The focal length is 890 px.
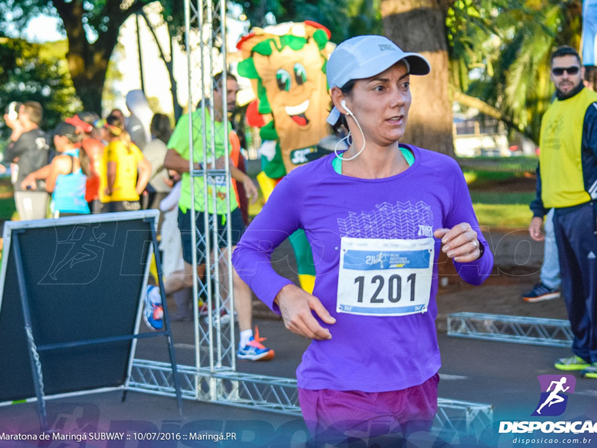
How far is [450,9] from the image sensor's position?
11.1m

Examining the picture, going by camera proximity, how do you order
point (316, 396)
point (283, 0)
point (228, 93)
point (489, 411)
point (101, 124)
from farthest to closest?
point (283, 0) > point (101, 124) > point (228, 93) > point (489, 411) > point (316, 396)

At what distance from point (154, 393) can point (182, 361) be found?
1.22 metres

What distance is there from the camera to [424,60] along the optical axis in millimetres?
2844

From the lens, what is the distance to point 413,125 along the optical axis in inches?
422

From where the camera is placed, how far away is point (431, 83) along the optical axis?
417 inches

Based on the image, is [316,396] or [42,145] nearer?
[316,396]

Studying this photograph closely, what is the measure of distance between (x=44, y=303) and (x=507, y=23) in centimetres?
2338

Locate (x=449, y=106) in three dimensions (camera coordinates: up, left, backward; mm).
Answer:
(1418, -1830, -10831)

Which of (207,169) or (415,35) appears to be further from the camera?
(415,35)

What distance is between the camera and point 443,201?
2854mm

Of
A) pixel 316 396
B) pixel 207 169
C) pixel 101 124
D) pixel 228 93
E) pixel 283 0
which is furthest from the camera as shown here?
pixel 283 0

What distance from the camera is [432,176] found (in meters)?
2.85

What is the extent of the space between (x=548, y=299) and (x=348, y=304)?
7082 millimetres

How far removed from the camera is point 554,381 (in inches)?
226

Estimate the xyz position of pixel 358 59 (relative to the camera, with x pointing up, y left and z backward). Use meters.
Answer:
(0.51, -0.19, -2.75)

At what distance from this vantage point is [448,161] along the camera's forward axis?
2.92m

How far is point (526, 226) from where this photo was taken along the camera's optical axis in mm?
17435

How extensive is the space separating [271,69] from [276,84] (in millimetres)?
140

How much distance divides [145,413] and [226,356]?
1.57 metres

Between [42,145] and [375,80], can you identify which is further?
[42,145]

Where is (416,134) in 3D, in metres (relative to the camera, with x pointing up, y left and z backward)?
(1.07, -1.42, -10.77)

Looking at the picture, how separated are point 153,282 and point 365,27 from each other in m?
30.0
